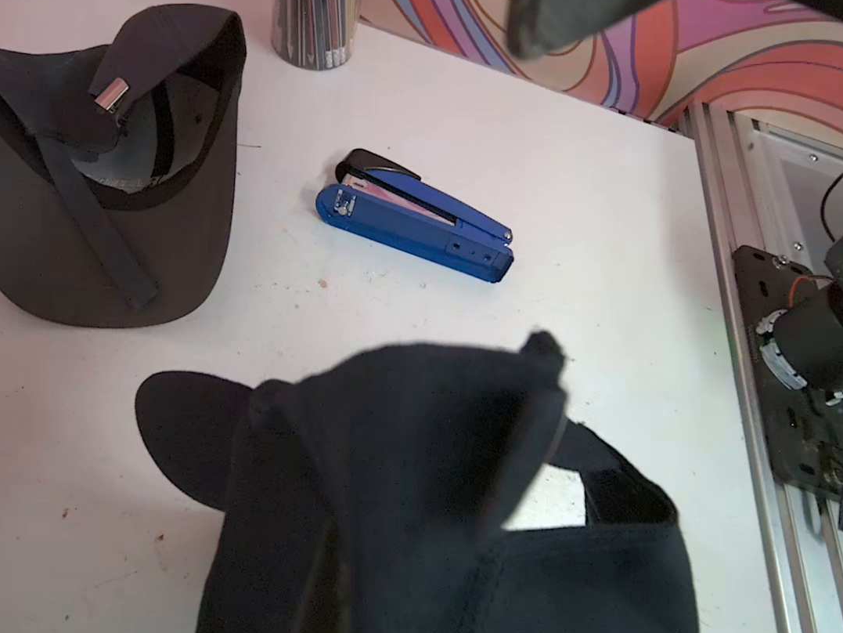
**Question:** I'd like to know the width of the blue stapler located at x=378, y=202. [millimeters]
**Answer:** It measures about 53 mm.

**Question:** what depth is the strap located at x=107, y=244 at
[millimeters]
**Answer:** The camera is 347 mm from the strap located at x=107, y=244.

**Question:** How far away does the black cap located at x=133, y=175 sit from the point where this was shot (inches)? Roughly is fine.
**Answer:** Its depth is about 16 in.

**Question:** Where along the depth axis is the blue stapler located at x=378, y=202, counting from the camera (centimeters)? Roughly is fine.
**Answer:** 40 cm, roughly.

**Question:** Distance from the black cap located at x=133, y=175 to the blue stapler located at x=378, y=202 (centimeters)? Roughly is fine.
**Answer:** Around 19 cm, point to point.

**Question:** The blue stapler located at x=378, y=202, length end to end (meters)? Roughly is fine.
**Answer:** Maybe 0.15 m.

